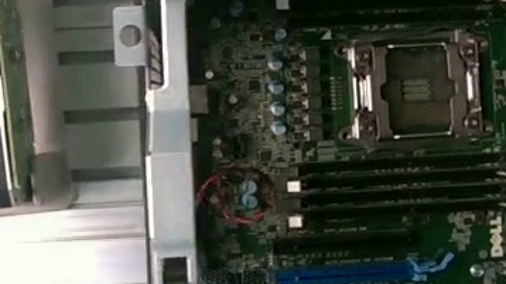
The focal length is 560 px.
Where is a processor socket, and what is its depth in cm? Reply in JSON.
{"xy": [416, 86], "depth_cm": 36.4}
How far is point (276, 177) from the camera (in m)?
0.361
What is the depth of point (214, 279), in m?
0.360
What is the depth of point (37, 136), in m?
0.372
